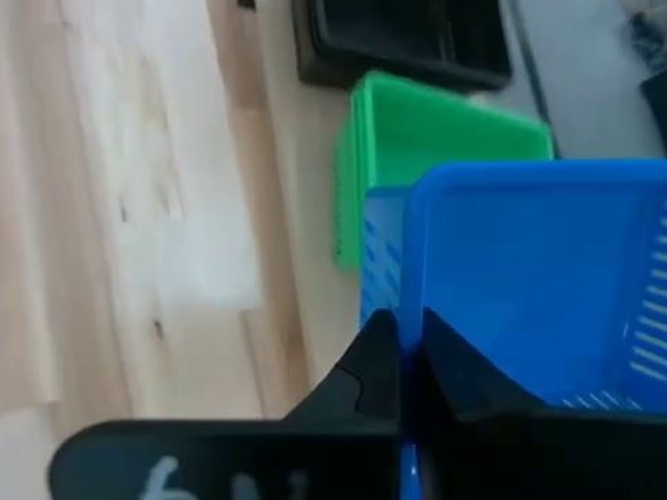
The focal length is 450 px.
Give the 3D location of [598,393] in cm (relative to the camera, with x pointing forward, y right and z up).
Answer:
(19.0, 11.5, -6.2)

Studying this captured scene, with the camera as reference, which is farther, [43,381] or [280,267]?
[280,267]

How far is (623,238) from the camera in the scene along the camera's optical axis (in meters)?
0.174

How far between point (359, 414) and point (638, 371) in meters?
0.176

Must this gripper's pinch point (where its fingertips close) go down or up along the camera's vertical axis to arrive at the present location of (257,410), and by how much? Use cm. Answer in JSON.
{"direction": "down", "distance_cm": 9.0}

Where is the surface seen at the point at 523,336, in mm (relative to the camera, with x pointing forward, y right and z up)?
(179, 76, -35)

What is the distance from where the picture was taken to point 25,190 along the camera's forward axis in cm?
27.2

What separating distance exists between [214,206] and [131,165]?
0.059m

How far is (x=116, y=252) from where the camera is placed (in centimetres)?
28.7

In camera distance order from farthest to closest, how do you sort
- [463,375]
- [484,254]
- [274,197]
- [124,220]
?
[274,197], [124,220], [484,254], [463,375]

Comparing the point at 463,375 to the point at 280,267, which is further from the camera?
the point at 280,267

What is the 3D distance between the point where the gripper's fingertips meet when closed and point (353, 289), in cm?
19.4

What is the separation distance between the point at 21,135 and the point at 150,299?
0.125 metres

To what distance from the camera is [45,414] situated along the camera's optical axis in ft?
0.833

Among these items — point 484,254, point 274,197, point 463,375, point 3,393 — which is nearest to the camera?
point 463,375

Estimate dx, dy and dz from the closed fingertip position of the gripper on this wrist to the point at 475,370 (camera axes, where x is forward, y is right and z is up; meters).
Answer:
(-0.036, 0.010, -0.001)

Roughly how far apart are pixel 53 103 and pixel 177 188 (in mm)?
90

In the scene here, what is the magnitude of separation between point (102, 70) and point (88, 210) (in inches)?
3.89

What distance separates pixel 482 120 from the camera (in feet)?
1.002

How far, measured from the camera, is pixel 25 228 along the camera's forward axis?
0.878 ft

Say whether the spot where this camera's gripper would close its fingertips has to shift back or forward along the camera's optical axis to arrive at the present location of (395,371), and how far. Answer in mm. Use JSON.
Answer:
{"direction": "back", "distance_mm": 36}

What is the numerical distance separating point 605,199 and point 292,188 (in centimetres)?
19.0

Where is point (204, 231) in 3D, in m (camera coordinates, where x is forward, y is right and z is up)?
(0.315, -0.089, 0.013)

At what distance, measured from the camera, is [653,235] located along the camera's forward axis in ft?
0.570

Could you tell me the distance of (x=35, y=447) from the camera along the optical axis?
0.249 meters

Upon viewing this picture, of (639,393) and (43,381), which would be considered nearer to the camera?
(639,393)

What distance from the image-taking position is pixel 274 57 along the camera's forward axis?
318mm
